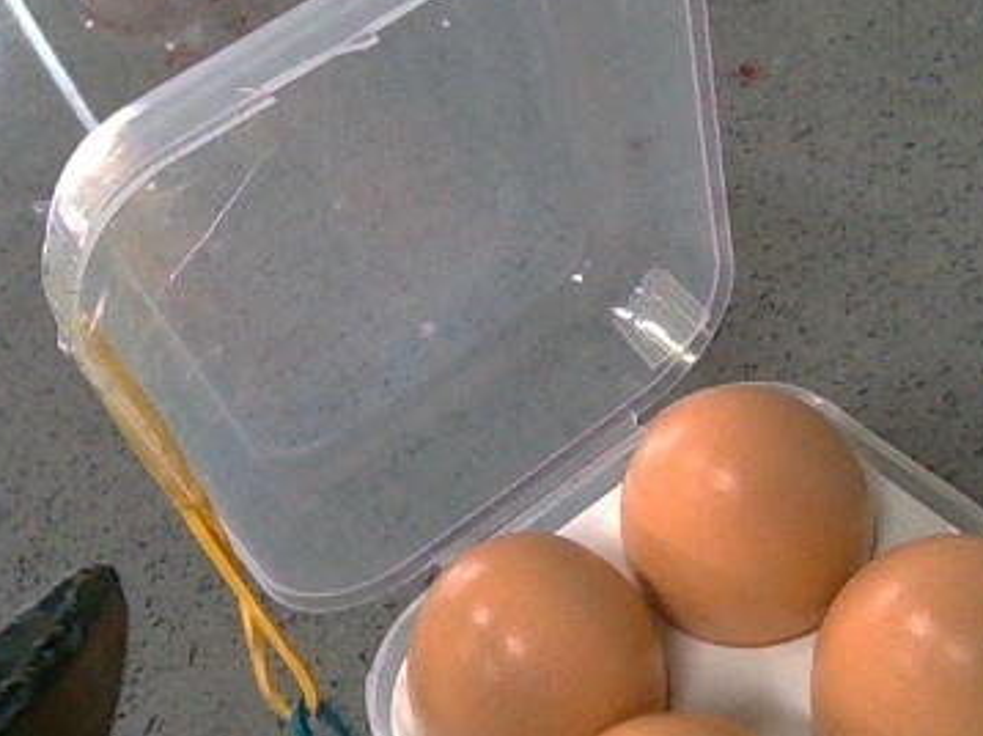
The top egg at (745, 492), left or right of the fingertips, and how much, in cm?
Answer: 3.8 centimeters right, more or less.
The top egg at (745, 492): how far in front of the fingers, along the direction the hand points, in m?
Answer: 0.064 meters in the pointing direction.
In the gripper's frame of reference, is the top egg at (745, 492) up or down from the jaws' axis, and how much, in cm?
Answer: Move 3.6 centimeters down.
